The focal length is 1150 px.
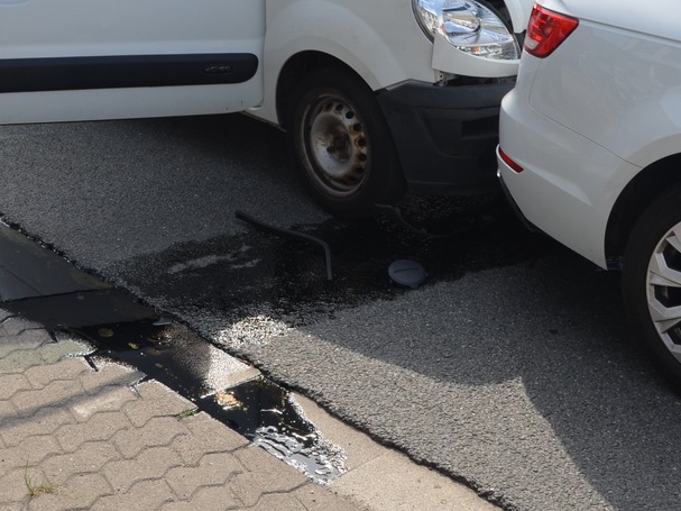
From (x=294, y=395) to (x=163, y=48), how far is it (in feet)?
6.43

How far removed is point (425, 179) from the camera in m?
4.64

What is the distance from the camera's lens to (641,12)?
357cm

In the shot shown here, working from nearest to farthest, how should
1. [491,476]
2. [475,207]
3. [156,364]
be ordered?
[491,476], [156,364], [475,207]

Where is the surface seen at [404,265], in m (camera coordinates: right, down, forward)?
(0.26, 0.04, 4.71)

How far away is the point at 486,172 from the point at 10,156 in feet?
8.71

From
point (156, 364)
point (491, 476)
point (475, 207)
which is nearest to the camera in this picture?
point (491, 476)

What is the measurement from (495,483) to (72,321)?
70.0 inches

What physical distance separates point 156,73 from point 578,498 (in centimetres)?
279

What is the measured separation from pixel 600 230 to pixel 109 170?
286 centimetres

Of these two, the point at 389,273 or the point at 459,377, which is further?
the point at 389,273

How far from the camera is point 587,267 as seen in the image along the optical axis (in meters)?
4.72

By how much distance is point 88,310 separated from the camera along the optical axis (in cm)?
440

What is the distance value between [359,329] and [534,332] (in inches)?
25.1

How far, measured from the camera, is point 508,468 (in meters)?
3.38

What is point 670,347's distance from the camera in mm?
3640

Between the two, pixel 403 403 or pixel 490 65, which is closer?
pixel 403 403

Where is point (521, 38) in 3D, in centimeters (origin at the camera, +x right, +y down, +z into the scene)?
(75, -90, 468)

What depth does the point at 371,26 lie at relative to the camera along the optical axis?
15.3 ft

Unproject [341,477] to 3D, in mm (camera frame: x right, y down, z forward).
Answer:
(6, 646, 3395)

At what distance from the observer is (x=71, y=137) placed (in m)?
6.30

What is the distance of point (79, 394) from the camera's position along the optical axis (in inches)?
150
